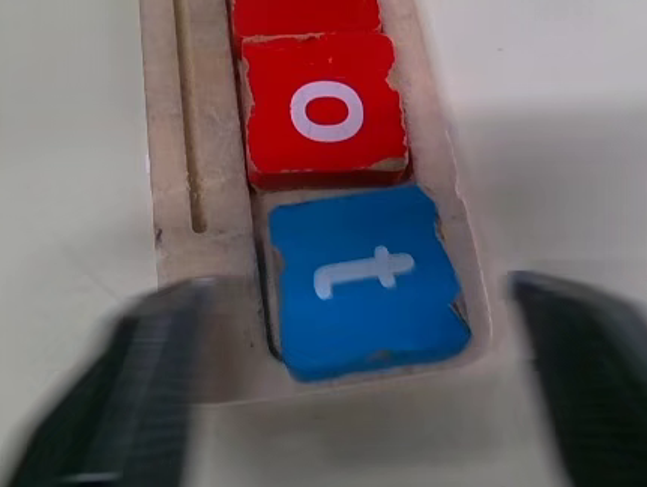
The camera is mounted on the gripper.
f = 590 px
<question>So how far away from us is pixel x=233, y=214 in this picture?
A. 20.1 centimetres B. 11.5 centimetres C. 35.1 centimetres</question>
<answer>B</answer>
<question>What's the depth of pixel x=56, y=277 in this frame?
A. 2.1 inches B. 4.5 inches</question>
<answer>B</answer>
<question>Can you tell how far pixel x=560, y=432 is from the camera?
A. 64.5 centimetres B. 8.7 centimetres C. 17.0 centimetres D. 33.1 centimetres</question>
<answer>B</answer>
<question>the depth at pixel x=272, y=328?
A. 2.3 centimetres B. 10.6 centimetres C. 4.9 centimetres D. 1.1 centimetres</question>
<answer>B</answer>
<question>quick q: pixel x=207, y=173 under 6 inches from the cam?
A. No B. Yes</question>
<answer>B</answer>
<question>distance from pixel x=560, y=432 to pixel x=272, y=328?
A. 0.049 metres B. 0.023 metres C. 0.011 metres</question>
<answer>A</answer>
